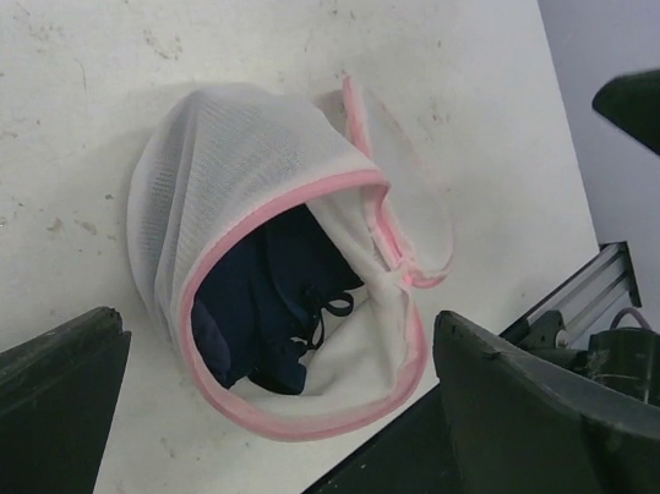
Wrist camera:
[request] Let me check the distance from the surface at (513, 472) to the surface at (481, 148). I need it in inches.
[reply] 18.8 inches
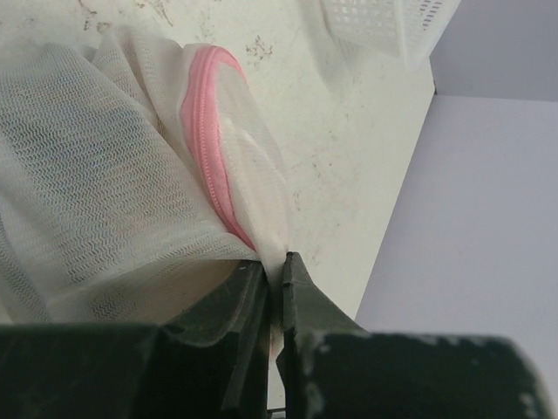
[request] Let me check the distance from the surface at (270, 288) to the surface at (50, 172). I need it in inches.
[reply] 3.1 inches
